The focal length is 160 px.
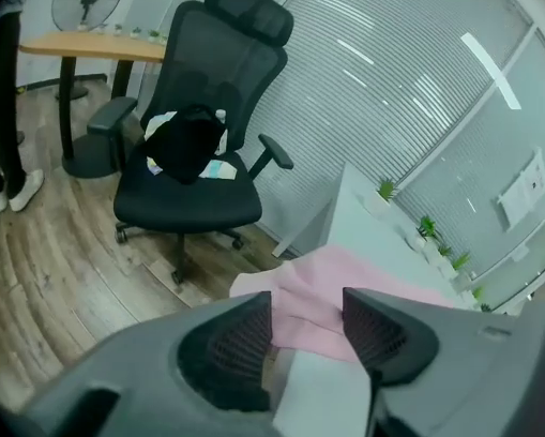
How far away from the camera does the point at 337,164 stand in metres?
0.75

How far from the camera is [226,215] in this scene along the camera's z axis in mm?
546

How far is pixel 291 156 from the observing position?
2.763 feet

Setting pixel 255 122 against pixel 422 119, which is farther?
pixel 255 122

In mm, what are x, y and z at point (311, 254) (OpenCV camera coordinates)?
(36, 35, 149)

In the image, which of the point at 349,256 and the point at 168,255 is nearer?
the point at 349,256

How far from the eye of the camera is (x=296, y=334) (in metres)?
0.09

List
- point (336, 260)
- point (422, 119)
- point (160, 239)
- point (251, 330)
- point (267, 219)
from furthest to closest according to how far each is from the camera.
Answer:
1. point (267, 219)
2. point (160, 239)
3. point (422, 119)
4. point (336, 260)
5. point (251, 330)

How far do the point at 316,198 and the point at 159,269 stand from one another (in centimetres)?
86.4

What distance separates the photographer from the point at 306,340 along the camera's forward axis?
0.296 feet

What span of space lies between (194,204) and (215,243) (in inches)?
16.95

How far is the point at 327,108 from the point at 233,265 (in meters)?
0.93

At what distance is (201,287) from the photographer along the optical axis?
707mm

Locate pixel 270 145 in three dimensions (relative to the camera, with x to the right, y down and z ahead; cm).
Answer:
(-1.5, -29.4, 61.7)

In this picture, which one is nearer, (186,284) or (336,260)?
(336,260)

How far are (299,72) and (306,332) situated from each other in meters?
0.95

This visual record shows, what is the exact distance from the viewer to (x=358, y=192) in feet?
1.24

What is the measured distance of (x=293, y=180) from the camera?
35.38 inches

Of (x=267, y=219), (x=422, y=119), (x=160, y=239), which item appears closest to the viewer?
(x=422, y=119)

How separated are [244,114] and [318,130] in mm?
366

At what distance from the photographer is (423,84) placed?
1.265ft

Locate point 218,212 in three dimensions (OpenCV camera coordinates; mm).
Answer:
(-177, -19, 534)

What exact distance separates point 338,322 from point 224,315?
3.43 inches
